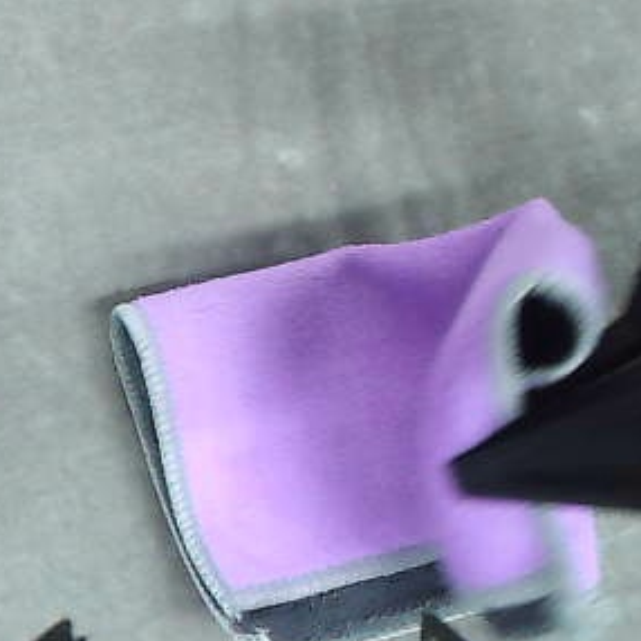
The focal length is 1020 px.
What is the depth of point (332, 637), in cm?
30.3
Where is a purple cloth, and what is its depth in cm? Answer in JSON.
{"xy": [305, 393], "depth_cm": 31.8}
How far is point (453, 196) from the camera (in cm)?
36.8
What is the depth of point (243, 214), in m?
0.341
